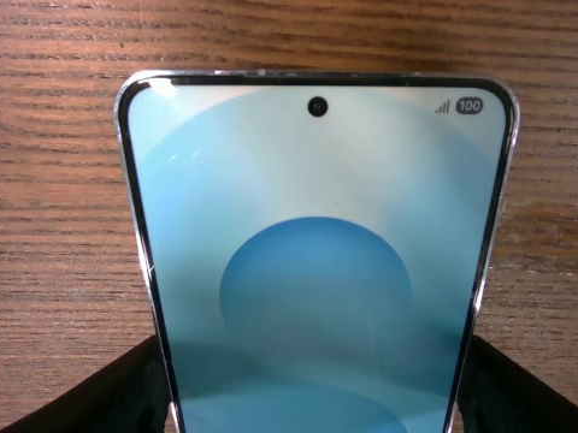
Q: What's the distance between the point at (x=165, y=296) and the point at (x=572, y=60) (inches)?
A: 3.6
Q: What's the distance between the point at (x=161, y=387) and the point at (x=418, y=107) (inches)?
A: 3.2
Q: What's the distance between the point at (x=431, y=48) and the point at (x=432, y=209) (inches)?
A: 1.2
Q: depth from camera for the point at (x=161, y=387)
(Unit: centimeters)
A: 9.0
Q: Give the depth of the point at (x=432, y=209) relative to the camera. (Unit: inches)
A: 2.7
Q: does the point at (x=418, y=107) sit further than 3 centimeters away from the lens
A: yes
